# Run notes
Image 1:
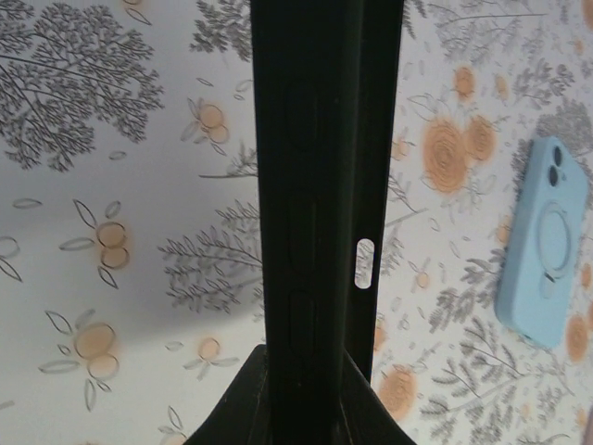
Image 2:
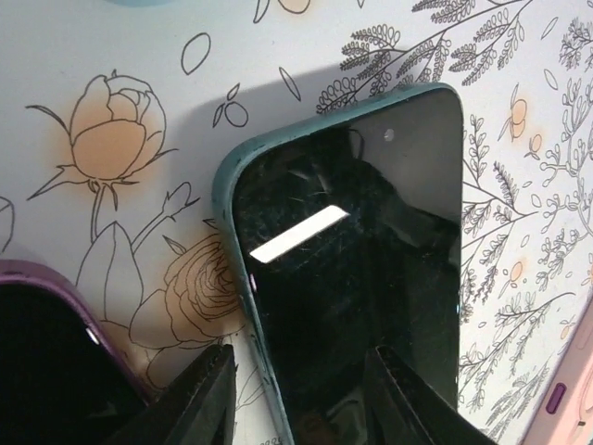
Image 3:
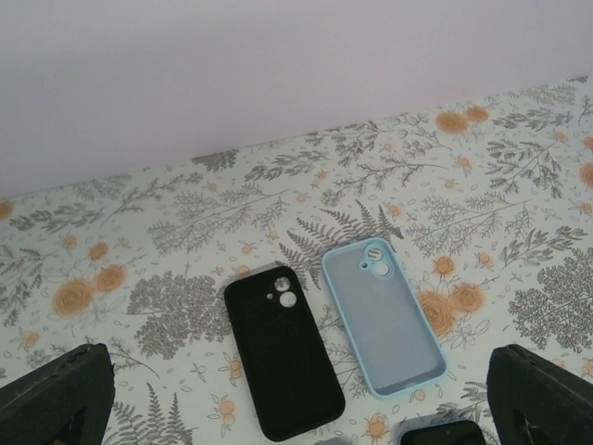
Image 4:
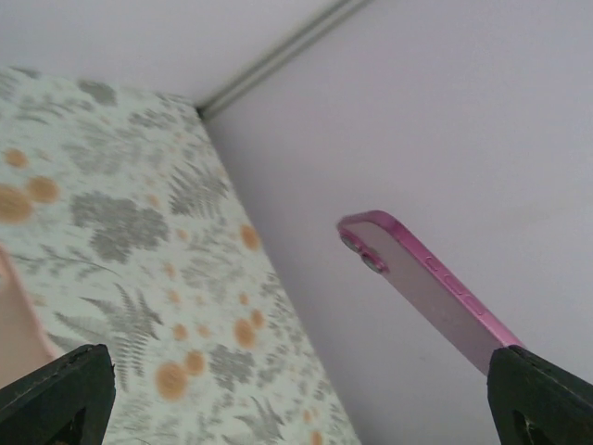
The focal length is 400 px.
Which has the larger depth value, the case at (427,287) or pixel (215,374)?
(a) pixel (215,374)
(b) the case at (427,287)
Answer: a
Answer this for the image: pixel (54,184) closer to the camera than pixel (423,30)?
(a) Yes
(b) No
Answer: a
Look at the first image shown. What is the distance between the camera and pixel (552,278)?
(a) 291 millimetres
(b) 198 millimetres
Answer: a
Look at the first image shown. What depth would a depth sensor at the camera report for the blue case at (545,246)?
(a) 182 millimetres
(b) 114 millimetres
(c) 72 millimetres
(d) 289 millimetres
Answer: d
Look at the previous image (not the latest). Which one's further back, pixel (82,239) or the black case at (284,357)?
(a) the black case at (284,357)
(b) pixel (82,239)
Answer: b
